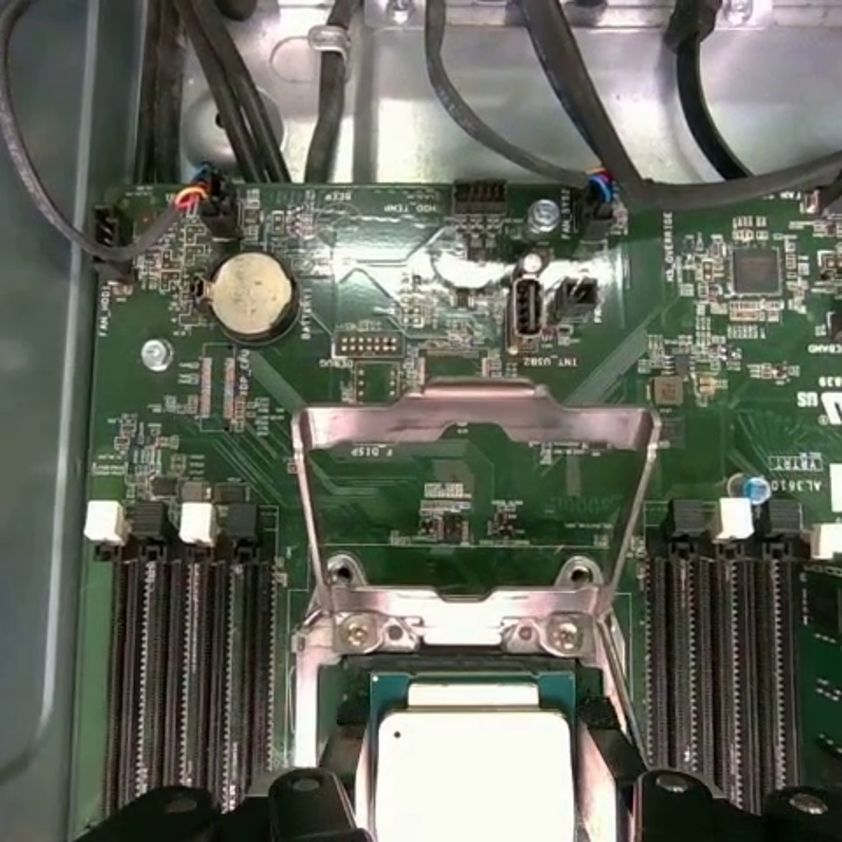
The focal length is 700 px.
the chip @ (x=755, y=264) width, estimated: 12 mm
